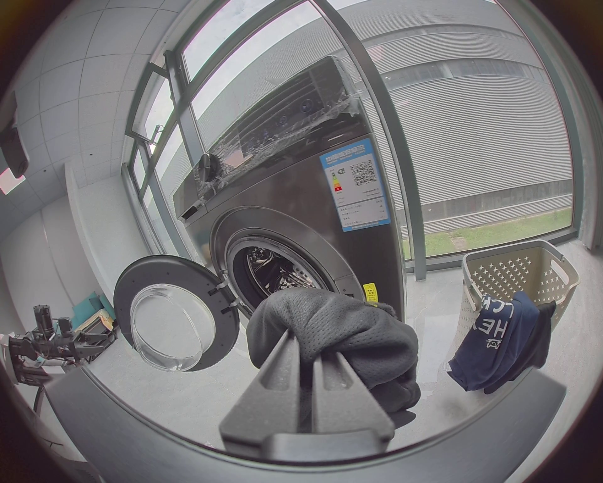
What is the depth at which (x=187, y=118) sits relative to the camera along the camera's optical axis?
1.153 m

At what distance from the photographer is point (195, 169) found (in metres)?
0.341

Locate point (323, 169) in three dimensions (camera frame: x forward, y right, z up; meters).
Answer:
(0.207, 0.030, 0.095)

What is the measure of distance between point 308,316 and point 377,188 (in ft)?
0.574

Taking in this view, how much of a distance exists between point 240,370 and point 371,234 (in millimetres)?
925

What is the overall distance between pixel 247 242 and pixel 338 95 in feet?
1.033

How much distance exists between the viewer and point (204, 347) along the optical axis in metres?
0.454

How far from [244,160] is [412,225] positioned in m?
0.824

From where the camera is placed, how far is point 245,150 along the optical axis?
9.52 inches

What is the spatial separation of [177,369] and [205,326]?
0.590 ft

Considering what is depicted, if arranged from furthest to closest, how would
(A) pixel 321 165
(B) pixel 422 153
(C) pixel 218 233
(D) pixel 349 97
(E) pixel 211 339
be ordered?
(B) pixel 422 153 → (E) pixel 211 339 → (C) pixel 218 233 → (A) pixel 321 165 → (D) pixel 349 97

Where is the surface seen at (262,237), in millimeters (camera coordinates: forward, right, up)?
(325, -80, 5)

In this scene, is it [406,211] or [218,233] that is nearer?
[218,233]

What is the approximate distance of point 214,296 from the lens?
1.523 ft

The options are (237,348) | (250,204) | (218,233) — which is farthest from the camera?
(237,348)

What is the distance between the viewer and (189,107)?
45.26 inches

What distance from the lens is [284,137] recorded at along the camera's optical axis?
0.663 feet

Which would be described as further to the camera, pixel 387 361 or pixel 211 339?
pixel 211 339

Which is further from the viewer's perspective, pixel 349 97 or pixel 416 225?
pixel 416 225

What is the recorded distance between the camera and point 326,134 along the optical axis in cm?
18.3

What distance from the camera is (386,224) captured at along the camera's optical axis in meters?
0.202

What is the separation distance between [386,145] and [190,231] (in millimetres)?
922

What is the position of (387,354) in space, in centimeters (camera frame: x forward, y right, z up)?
(7.2, 4.7, -6.2)
